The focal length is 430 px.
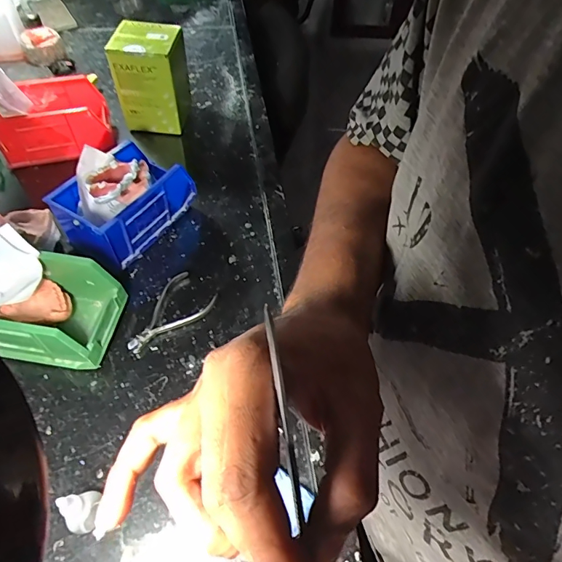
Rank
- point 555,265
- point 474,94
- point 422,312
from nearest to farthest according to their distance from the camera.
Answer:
point 555,265, point 474,94, point 422,312

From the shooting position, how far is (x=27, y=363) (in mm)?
487

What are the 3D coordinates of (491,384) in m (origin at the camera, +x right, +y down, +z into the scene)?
(0.100, 0.049, 0.204)

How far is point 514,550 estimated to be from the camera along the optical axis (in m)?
0.21

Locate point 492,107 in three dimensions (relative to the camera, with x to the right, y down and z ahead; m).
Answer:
(0.089, -0.073, 0.179)

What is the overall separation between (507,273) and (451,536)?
0.534 ft

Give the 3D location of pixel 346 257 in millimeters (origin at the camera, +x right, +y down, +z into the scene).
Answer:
(40, -14, 263)

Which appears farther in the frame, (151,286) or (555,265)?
(151,286)

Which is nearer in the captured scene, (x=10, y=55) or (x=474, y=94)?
(x=474, y=94)

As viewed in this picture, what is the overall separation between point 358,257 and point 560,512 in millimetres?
157

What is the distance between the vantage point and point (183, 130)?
0.73 metres

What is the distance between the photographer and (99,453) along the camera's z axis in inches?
17.34

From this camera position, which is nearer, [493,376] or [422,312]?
[493,376]

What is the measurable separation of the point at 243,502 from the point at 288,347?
5.9 cm

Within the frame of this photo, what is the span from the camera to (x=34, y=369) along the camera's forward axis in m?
0.48

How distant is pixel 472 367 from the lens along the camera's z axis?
213 millimetres

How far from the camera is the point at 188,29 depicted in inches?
35.67

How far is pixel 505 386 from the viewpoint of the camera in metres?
0.20

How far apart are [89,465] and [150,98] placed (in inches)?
20.95

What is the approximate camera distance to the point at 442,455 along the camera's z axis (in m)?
0.23

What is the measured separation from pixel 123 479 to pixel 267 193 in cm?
53.1

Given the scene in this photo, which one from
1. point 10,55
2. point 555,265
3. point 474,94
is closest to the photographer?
point 555,265

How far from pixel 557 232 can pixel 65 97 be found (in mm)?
748
